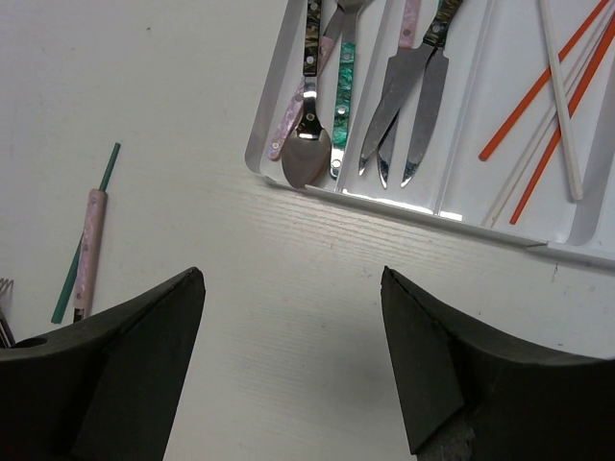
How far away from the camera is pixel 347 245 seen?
1.053 feet

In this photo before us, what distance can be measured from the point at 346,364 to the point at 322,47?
27.2 centimetres

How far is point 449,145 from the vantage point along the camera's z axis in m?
0.307

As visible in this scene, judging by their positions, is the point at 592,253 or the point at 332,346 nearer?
the point at 592,253

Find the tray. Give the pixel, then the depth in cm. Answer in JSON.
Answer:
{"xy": [472, 144], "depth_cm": 30.4}

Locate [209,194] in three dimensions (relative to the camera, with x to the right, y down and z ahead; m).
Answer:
(-0.091, -0.039, 0.349)

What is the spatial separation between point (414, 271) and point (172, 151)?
24.9cm

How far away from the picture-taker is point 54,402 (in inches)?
2.43

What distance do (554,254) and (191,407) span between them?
33.1 cm

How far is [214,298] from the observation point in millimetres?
340

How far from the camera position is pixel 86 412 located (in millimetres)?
70

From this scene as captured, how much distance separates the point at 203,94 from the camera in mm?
357

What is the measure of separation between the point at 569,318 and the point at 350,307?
16.7cm

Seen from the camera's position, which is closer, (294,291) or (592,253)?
(592,253)

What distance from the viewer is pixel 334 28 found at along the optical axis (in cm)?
32.7

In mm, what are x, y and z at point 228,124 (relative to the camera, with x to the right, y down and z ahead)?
(-74, -104, 350)

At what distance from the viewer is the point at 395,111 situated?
31.0cm

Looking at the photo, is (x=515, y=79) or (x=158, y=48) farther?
(x=158, y=48)
